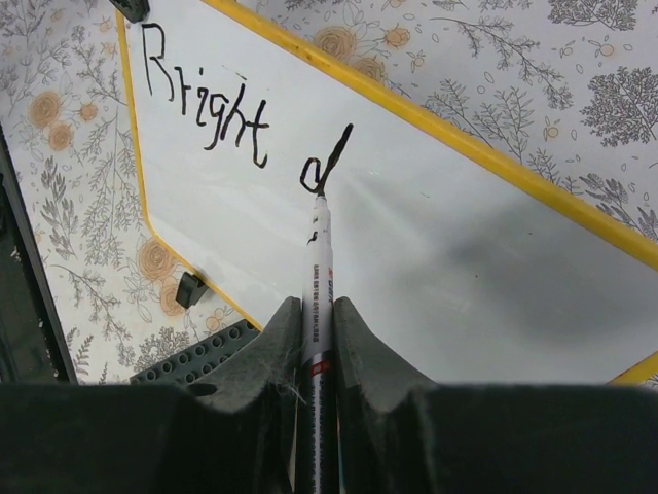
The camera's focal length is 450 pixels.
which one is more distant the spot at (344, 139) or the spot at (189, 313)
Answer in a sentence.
That would be the spot at (189, 313).
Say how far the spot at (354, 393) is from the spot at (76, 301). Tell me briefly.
About 41 cm.
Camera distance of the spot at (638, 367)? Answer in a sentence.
It's roughly 16 cm from the lens.
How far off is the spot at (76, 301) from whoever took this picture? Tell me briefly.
Approximately 40 cm.
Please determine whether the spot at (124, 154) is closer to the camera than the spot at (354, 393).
no
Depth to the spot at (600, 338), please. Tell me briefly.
16 cm from the camera.
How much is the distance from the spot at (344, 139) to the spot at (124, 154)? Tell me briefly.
About 30 cm.
